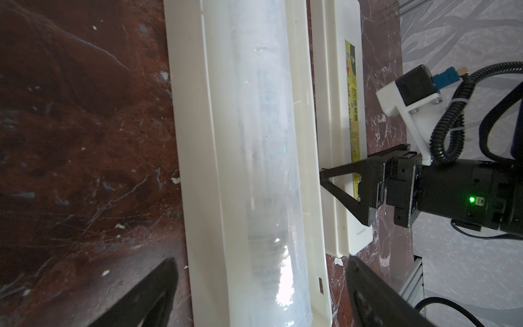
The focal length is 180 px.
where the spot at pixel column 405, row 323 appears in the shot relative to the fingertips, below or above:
Below
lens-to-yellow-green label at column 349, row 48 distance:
0.255 m
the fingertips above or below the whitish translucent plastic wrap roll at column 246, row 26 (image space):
Below
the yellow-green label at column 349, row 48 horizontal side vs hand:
Right
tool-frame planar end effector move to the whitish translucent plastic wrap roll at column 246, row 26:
Left 0.009 m, up 0.107 m
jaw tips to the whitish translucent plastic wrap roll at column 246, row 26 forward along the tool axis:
0.073 m
